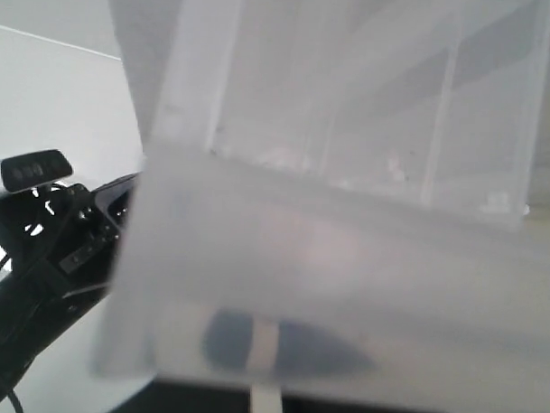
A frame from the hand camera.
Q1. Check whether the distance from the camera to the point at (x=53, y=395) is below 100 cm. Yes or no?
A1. yes

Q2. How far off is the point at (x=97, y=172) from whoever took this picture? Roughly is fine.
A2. roughly 82 cm

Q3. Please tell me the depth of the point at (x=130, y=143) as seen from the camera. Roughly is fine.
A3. roughly 84 cm

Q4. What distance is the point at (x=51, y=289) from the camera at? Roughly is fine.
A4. roughly 28 cm

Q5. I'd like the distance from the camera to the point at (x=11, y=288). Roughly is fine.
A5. roughly 29 cm

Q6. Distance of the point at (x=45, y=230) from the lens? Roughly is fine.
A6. roughly 29 cm

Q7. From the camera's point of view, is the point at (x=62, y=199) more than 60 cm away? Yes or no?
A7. no

